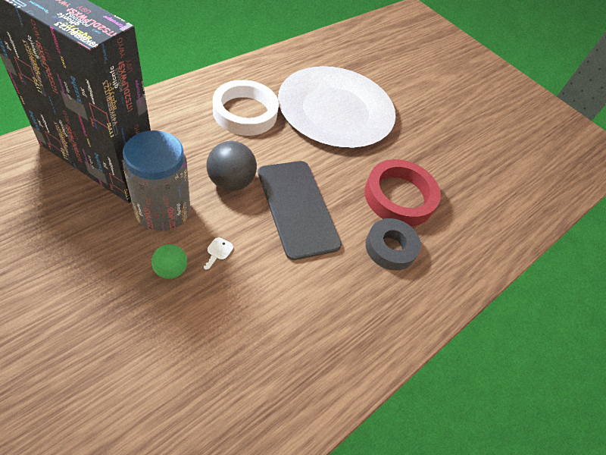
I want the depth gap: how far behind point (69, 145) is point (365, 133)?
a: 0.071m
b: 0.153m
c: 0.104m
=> b: 0.153m
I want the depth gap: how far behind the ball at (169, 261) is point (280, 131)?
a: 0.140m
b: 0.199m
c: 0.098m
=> b: 0.199m
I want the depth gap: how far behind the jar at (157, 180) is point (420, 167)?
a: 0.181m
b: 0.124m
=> a: 0.181m
